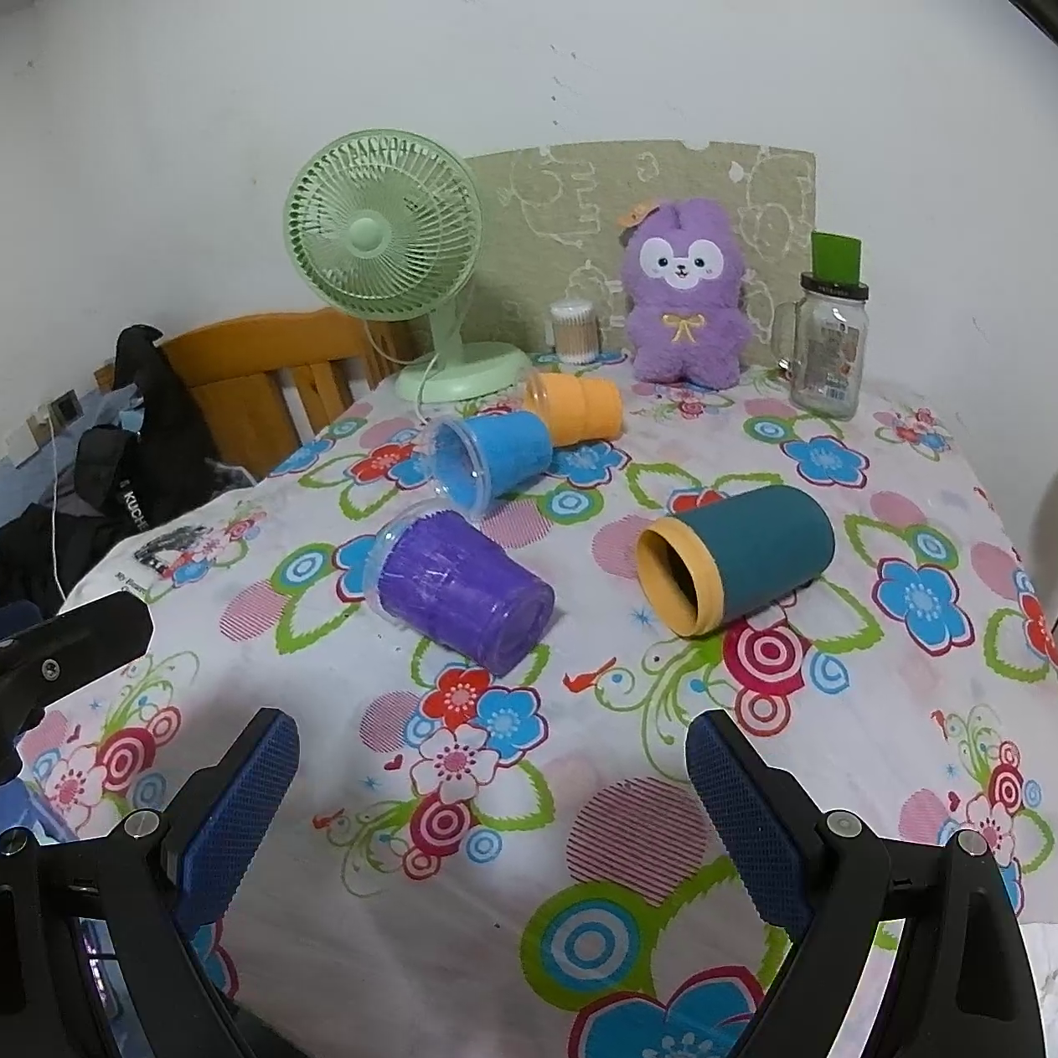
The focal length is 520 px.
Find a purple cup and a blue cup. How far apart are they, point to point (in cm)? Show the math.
Purple cup: at (436, 572), depth ≈ 25.1 cm
Blue cup: at (483, 459), depth ≈ 34.3 cm
Difference in the image plane ≈ 7.9 cm
Depth difference = 34.3 - 25.1 = 9.2 cm
Total distance = √(difference in the image plane² + depth difference²) = √(7.9² + 9.2²) = 12.1 cm
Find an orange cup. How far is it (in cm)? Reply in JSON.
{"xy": [580, 410], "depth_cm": 40.2}
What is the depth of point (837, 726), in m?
0.204
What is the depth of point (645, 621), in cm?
28.0
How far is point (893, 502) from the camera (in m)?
0.316
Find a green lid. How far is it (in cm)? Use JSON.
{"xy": [837, 255], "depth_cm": 32.6}
